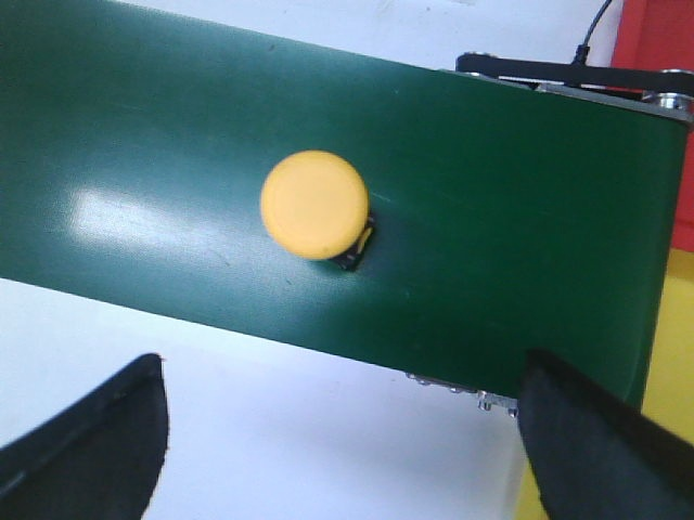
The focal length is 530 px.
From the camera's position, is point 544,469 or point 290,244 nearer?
point 544,469

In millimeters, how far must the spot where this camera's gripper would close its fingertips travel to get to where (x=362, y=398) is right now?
215

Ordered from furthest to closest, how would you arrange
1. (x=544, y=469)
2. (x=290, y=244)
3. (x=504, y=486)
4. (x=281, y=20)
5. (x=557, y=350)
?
(x=281, y=20), (x=504, y=486), (x=557, y=350), (x=290, y=244), (x=544, y=469)

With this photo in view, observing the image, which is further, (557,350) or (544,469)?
(557,350)

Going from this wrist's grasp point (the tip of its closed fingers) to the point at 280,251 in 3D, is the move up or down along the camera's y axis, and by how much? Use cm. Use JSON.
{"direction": "up", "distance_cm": 3.0}

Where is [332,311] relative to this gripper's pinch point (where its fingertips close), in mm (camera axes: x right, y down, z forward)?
(-9, -1, 141)

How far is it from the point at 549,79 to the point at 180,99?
0.187 metres

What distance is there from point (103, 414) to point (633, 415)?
0.084 meters

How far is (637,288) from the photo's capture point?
0.255m

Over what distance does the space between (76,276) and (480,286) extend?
7.68 inches

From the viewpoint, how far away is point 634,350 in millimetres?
253

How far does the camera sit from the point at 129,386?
0.095 m

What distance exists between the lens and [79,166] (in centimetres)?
26.5

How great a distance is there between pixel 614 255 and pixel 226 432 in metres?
0.236

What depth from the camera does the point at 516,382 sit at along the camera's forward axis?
0.831 feet

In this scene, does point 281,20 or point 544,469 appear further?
point 281,20

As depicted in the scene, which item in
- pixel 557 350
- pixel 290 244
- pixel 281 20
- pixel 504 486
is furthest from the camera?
pixel 281 20

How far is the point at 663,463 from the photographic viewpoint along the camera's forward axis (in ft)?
0.237

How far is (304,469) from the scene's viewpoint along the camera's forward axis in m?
0.319

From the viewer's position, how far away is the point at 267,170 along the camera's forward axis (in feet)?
0.862

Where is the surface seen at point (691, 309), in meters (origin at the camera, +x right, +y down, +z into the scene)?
(0.205, 0.037, 0.317)

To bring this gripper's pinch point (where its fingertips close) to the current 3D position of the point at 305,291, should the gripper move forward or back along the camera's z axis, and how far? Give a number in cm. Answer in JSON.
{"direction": "forward", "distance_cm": 14.2}

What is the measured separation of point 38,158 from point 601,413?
0.891ft

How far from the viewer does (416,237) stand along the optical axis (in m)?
0.259

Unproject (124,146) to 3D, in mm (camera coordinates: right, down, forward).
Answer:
(-108, -50, 265)

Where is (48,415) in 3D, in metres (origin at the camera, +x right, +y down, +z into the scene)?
(-0.178, 0.101, 0.325)

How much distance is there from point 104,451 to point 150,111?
21.4 centimetres
